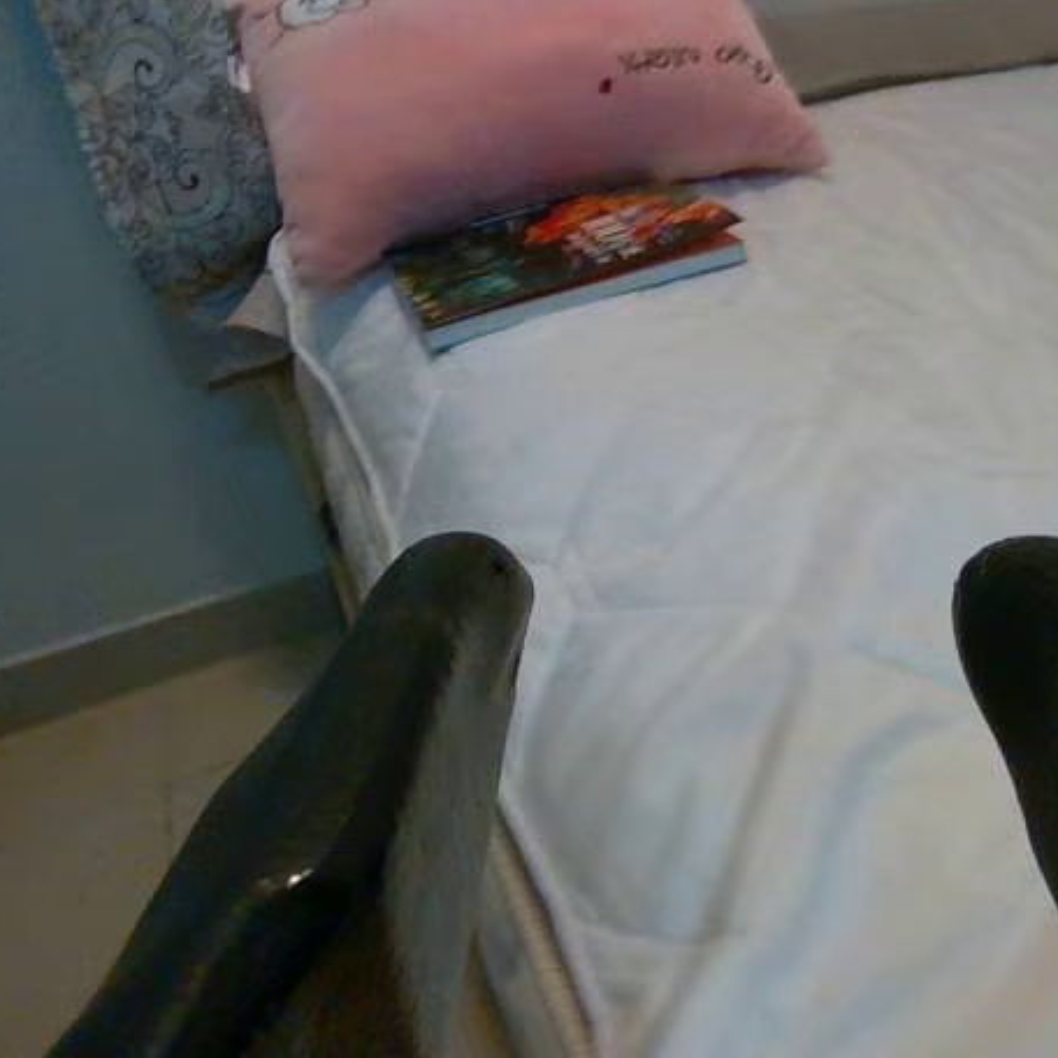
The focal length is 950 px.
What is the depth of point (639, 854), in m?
0.280
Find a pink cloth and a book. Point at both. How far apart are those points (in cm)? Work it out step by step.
Pink cloth: at (453, 84), depth ≈ 61.2 cm
Book: at (592, 247), depth ≈ 58.4 cm
Gap in the image plane ≈ 14.7 cm
Depth gap = 61.2 - 58.4 = 2.8 cm
Straight-line distance = √(gap in the image plane² + depth gap²) = √(14.7² + 2.8²) = 15.0 cm
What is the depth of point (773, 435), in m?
0.420
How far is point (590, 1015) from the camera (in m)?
0.254
